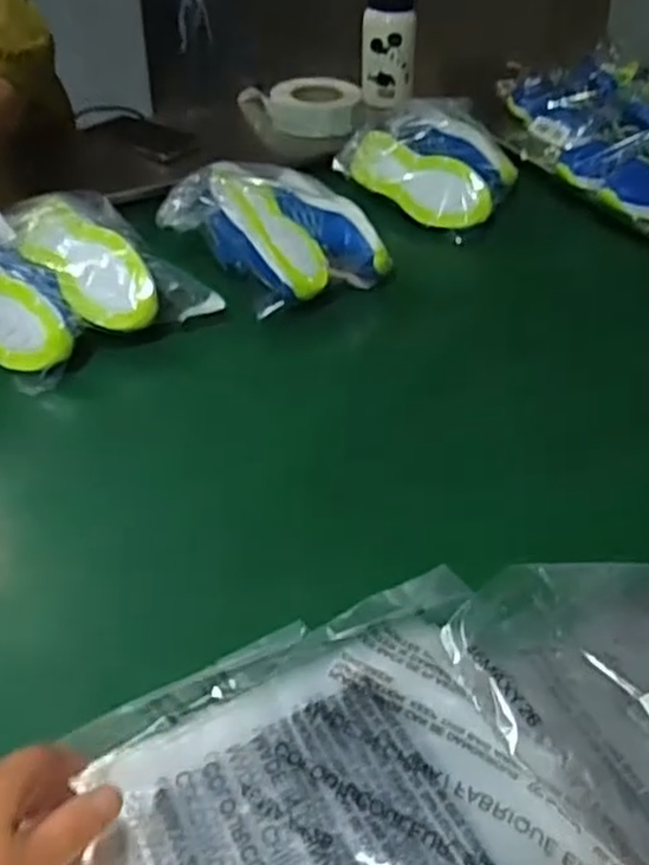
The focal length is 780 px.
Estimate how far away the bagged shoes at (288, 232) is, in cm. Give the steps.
Edge pixels: (226, 162), (365, 290)
Physical size ~ 21.1 cm
Size in the image = sqrt((365 - 226)**2 + (290 - 162)**2) = 189 px
Depth = focal length * physical size / size in the image = 780 * 21.1 / 189 = 87.1 cm
